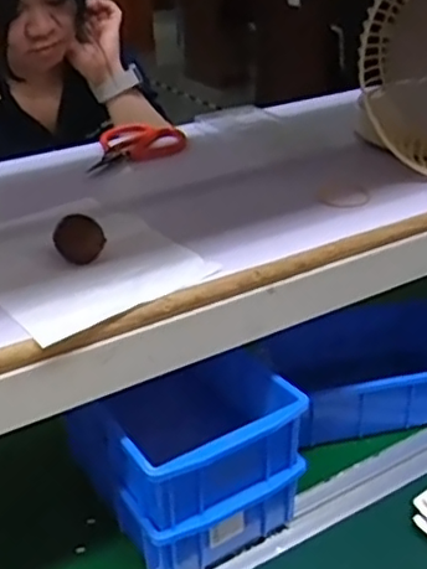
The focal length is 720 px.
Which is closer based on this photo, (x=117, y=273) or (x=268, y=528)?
(x=117, y=273)

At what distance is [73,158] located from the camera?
0.66m

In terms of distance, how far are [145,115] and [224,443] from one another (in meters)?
0.69

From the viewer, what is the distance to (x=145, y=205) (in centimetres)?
58.7

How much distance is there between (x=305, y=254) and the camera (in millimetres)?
492

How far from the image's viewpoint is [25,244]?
501mm

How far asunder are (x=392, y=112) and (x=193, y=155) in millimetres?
186

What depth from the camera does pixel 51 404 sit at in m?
0.42

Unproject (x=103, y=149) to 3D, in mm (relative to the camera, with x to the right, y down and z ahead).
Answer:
(-102, -126, 680)

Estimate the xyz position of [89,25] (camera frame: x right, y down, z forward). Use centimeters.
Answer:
(-17.5, -36.7, 103.7)

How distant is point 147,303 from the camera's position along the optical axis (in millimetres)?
439

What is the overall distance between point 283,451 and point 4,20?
26.81 inches

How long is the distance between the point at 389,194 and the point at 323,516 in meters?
0.26

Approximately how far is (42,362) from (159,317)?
77mm

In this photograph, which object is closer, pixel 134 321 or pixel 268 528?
pixel 134 321

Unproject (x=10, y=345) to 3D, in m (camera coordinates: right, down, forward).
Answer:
(-0.112, 0.034, 0.401)

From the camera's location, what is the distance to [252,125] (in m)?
0.70

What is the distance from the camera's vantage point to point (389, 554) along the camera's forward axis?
1.763ft

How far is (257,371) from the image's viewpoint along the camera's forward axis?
1.808 ft

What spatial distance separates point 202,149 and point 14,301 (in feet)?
0.99
